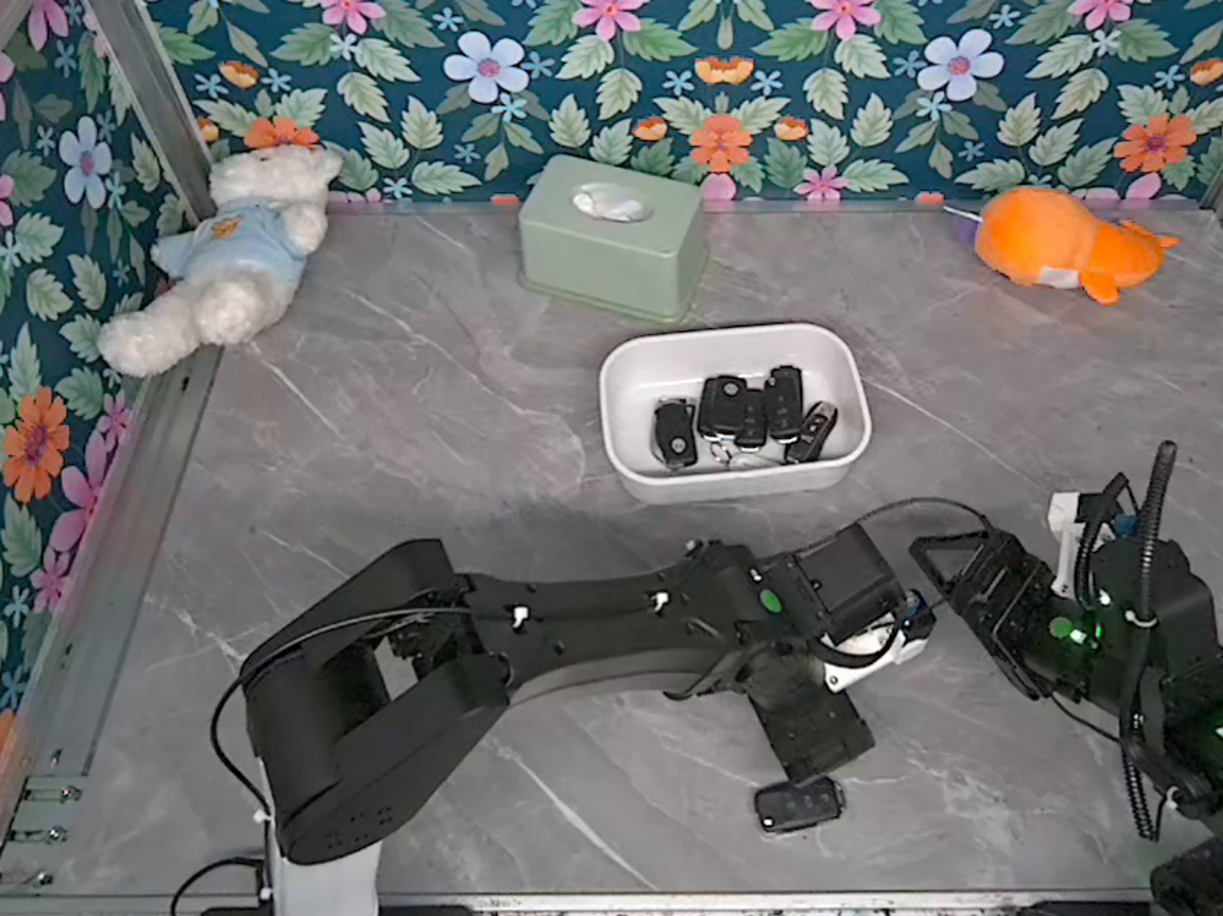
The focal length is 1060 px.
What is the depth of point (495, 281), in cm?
115.6
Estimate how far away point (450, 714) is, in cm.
45.2
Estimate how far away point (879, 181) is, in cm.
123.9
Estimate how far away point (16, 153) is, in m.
0.925
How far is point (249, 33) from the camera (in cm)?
108.3
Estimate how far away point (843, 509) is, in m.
0.987
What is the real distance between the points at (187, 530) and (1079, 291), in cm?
91.4
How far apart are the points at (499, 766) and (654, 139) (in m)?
0.667
